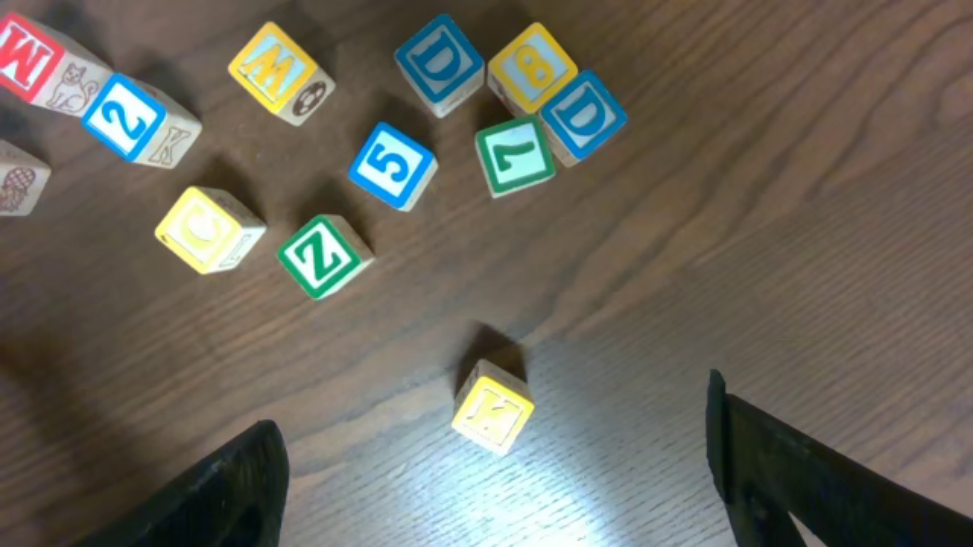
1. If the box drawn around the green-edged block at (511, 143) is expanded until it covers the yellow block at (271, 67) too, which vertical edge of the box stays where it was, the left or right one?
Right.
2. Which way in the image should the yellow block at (271, 67) be dragged so it ends up nearer the green-edged block at (511, 143), left or right?
Right.
